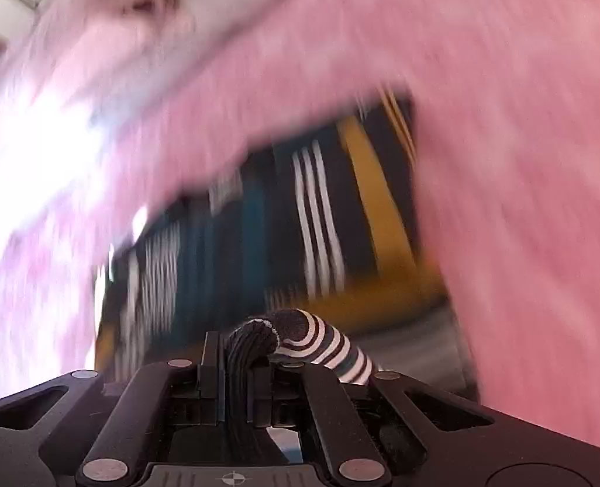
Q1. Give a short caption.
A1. Gripper handling striped fabric on pink

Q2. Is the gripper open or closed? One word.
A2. Closed

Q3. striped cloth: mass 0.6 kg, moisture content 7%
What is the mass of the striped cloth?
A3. 0.6 kg

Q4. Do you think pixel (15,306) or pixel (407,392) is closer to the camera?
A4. Pixel (407,392)

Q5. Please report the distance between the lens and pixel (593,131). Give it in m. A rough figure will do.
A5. 0.29 m

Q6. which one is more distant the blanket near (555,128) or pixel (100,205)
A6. Pixel (100,205)

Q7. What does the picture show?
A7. A black gripper holds a piece of fabric with striped trim above a folded dark striped cloth lying on a pink surface.

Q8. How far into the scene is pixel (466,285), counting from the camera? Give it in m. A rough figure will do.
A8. 0.32 m

